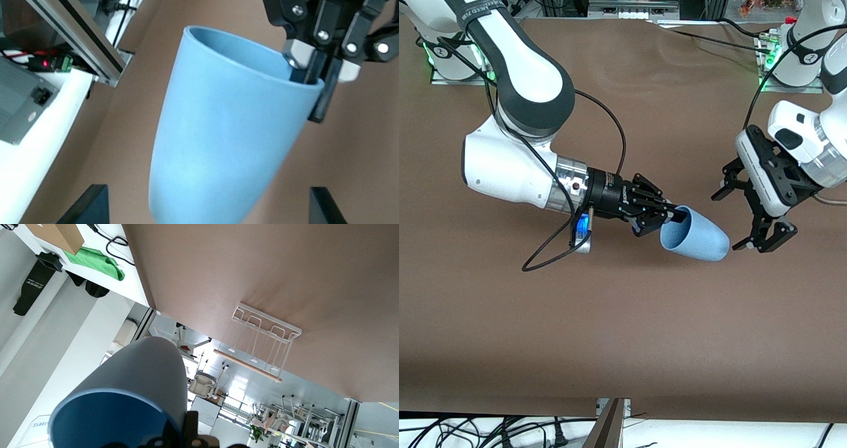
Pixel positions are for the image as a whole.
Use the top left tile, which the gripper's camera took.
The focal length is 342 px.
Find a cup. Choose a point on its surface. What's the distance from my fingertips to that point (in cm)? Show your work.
Where the fingertips would meet: pixel (210, 193), depth ≈ 16.4 cm
Cup: pixel (216, 150), depth ≈ 18.8 cm
Ahead = object depth - fingertip depth = 18.8 - 16.4 = 2.4 cm
Right of the fingertips ≈ 0.2 cm
Down from the fingertips ≈ -1.5 cm
Straight-line distance = √(ahead² + right² + down²) = √(2.4² + 0.2² + (-1.5)²) = 2.8 cm
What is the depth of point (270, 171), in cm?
20.1
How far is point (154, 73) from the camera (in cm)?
62.5
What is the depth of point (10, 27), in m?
0.55
